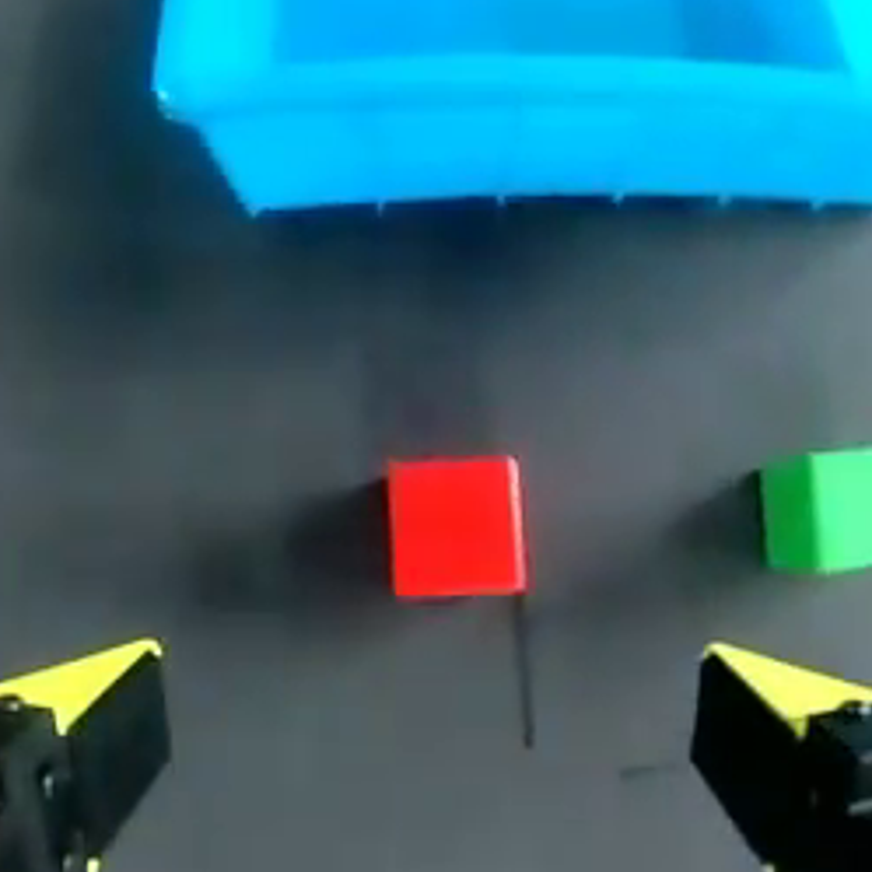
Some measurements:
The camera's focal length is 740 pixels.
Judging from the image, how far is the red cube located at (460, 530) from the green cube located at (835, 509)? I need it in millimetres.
94 mm.
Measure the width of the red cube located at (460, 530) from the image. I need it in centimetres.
3.1 cm.
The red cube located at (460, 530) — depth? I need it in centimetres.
16.4 cm.
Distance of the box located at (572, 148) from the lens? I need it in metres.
0.176 m.
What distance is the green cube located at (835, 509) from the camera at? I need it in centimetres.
16.2 cm.
